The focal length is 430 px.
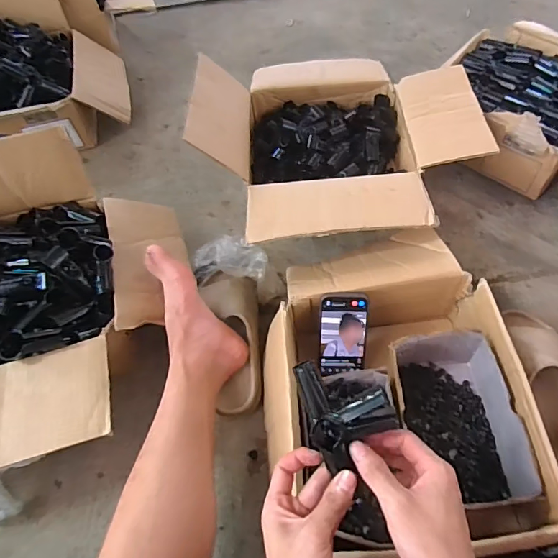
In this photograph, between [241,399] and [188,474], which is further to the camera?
[241,399]

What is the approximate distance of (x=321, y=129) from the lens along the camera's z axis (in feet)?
2.91

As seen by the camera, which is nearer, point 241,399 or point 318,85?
point 241,399

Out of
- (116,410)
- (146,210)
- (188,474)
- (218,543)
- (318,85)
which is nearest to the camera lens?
(188,474)

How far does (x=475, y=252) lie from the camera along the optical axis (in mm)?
802

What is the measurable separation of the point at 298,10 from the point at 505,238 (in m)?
0.99

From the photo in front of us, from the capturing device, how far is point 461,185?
0.89 m

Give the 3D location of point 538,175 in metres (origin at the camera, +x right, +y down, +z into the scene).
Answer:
(0.506, -0.201, 0.801)

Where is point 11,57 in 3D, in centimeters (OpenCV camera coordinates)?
(-57.2, -47.6, 90.9)

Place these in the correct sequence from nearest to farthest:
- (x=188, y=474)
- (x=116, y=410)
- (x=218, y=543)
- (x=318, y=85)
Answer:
1. (x=188, y=474)
2. (x=218, y=543)
3. (x=116, y=410)
4. (x=318, y=85)

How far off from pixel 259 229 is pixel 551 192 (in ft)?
2.04

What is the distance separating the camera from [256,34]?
1244 mm

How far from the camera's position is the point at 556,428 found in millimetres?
598

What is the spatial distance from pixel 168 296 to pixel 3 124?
1.864 ft

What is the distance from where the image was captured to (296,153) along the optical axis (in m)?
0.88

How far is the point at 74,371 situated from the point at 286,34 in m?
1.11

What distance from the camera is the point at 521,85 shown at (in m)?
0.88

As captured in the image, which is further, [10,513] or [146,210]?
[146,210]

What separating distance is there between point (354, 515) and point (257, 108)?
769 mm

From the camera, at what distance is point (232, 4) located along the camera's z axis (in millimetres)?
1355

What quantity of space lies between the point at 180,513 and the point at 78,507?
0.759ft

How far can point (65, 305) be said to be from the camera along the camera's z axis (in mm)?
652

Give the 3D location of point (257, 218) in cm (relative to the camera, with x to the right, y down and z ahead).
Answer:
(-3.4, -10.0, 70.3)
